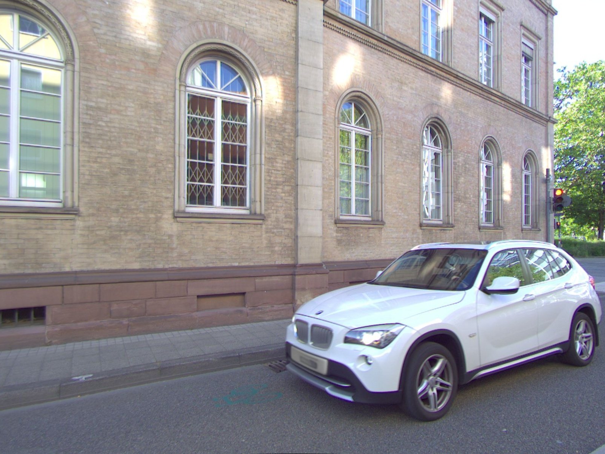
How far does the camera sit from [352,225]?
27.1ft

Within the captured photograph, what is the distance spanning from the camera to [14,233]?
4.93m

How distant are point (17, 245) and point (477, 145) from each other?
38.4 ft

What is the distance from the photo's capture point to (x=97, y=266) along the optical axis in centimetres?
540

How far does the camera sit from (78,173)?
17.4 ft

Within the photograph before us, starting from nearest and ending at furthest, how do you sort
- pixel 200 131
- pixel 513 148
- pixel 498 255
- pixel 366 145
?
1. pixel 498 255
2. pixel 200 131
3. pixel 366 145
4. pixel 513 148

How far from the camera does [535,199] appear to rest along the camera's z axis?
14.3m

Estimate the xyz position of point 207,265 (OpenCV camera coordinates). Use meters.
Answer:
(-1.57, 0.61, 6.15)

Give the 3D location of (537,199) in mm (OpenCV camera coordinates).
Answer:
(9103, -1006, 14500)

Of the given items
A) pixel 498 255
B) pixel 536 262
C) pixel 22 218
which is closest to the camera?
pixel 498 255

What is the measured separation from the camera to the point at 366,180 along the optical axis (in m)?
8.84

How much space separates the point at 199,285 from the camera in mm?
6038

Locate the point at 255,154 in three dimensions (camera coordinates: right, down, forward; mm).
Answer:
(-835, -1236, 6622)

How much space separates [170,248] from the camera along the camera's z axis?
5875 mm

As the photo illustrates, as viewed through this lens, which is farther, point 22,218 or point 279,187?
point 279,187

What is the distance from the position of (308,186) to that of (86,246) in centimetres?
378

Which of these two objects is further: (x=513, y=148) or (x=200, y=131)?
(x=513, y=148)

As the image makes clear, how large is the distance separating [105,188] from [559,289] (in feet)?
20.3

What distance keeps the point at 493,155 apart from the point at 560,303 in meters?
9.27

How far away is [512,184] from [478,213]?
2202 mm

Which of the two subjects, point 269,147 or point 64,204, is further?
point 269,147

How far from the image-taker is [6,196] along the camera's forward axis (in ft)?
16.6

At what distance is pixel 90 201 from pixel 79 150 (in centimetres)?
70
